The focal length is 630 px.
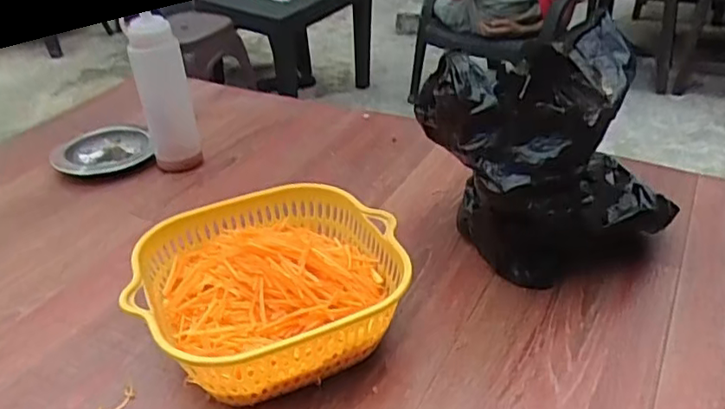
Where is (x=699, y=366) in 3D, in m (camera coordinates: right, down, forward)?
(0.220, 0.105, 0.410)

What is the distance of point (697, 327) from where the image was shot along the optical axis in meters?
0.435

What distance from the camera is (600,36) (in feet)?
1.428

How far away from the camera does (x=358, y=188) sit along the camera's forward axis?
66.7 cm

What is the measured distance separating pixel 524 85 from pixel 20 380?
43.6 centimetres

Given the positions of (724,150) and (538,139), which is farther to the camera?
(724,150)

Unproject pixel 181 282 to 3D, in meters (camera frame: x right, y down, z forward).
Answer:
(-0.132, 0.057, 0.458)

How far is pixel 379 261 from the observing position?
0.443 meters

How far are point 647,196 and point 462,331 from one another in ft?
0.583

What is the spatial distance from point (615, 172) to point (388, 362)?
0.277 metres

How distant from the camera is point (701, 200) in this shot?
1.860 ft

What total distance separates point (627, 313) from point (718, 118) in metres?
2.182

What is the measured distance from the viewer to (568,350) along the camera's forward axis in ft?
1.407

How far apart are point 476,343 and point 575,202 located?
4.67 inches

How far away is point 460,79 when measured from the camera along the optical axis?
0.415 meters

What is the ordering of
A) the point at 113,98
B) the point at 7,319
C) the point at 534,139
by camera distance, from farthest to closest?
the point at 113,98
the point at 7,319
the point at 534,139

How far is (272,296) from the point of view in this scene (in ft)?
1.340

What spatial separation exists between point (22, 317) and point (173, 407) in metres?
0.183

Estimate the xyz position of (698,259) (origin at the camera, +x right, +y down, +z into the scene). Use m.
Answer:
(0.266, 0.044, 0.497)

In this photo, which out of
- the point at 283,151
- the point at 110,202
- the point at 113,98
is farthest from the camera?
the point at 113,98

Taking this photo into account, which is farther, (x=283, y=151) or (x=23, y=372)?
(x=283, y=151)

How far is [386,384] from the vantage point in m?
0.412

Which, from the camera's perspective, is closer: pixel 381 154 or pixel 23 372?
pixel 23 372
